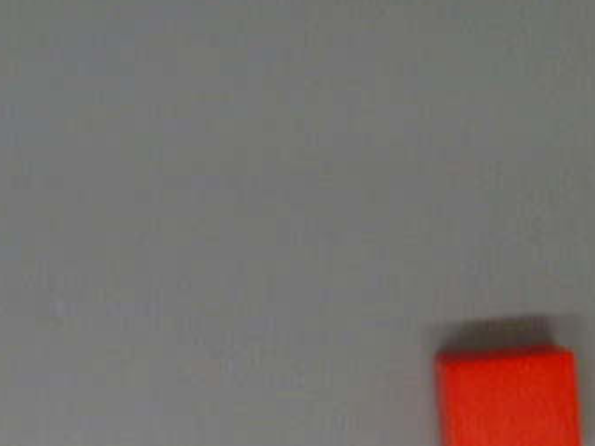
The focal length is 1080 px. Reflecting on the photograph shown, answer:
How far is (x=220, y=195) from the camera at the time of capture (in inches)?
15.34

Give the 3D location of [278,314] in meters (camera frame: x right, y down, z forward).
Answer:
(-0.007, 0.033, 0.395)

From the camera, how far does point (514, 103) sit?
395 mm

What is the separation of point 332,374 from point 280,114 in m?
0.097

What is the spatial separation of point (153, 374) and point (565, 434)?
14.7 centimetres

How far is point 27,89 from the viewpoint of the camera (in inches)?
15.03

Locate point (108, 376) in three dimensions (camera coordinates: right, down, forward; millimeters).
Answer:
(-69, 56, 391)

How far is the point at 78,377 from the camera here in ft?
1.279

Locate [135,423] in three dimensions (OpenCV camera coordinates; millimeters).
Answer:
(-59, 74, 393)

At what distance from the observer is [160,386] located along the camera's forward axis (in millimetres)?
393

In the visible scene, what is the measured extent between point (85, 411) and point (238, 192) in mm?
98

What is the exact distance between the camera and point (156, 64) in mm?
385

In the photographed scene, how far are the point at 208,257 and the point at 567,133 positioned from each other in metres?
0.136

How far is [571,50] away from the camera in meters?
0.394

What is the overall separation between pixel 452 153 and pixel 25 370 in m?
0.174

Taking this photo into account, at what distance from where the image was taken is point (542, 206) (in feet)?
1.306

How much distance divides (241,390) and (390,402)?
0.055 meters

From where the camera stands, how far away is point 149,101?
0.385 meters
